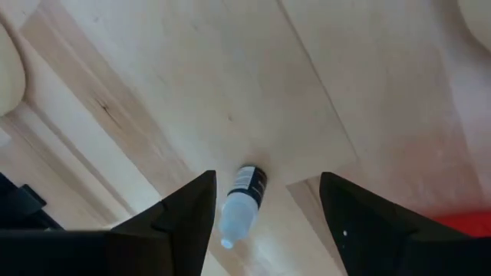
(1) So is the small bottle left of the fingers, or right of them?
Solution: Left
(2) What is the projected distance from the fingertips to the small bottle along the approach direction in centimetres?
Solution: 0.6 cm
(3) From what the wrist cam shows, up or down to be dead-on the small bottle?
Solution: Down
